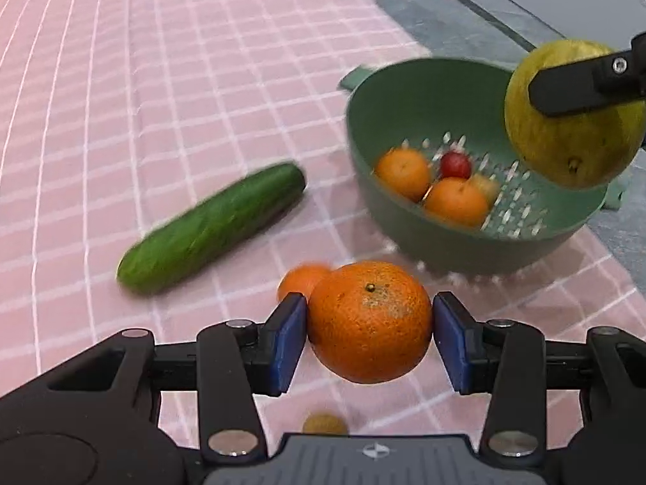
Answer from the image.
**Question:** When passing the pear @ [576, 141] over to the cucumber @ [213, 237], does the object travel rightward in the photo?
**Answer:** no

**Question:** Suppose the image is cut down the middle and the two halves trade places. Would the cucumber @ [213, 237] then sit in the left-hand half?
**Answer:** no

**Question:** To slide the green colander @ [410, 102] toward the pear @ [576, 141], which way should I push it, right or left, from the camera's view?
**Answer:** right

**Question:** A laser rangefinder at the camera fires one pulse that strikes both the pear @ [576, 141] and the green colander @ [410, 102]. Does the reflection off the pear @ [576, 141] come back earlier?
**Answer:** yes

